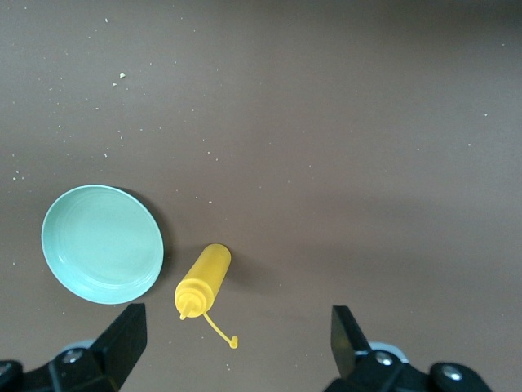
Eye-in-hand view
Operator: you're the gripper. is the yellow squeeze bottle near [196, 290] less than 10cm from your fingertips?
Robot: No
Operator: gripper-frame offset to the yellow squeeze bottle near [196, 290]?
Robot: Left: 6.5cm, down: 7.3cm, forward: 20.1cm
